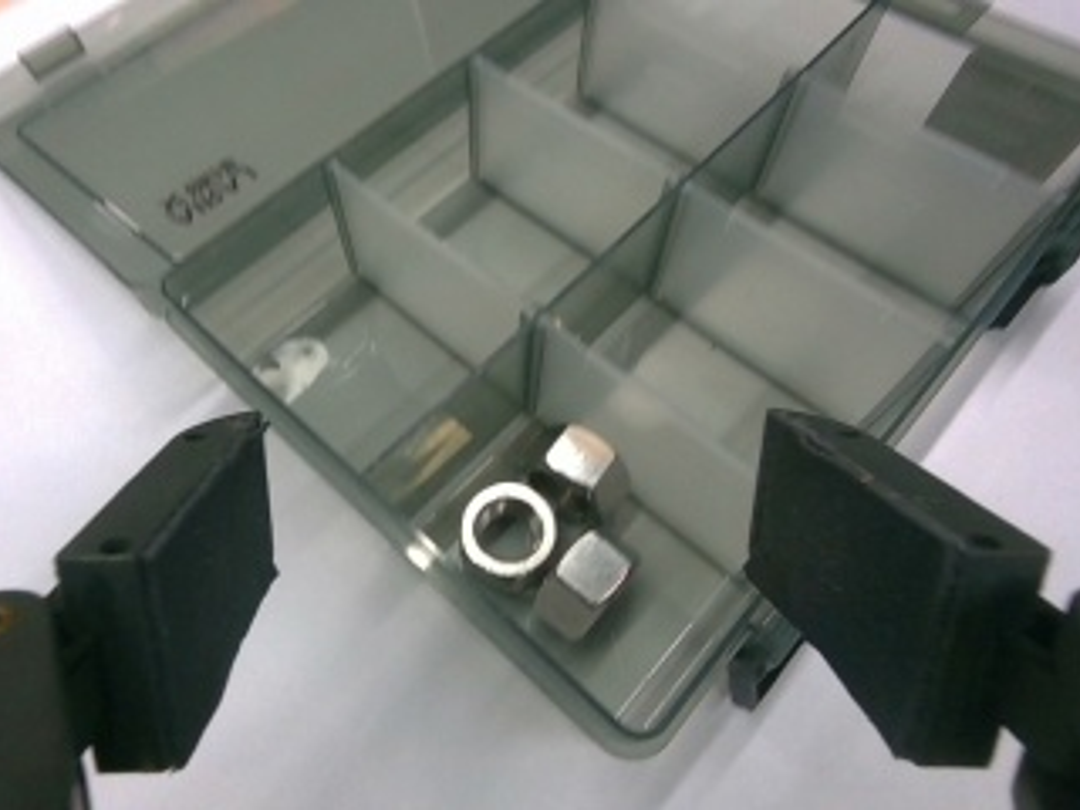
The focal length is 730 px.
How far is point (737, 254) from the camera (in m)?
0.162
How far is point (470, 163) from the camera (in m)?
0.209
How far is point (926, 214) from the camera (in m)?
0.175
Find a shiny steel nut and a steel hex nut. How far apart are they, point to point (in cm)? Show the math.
Shiny steel nut: at (588, 582), depth ≈ 14.1 cm
Steel hex nut: at (582, 477), depth ≈ 15.2 cm
Gap across the image ≈ 1.9 cm
Depth gap = 15.2 - 14.1 = 1.1 cm
Straight-line distance = √(gap across the image² + depth gap²) = √(1.9² + 1.1²) = 2.2 cm
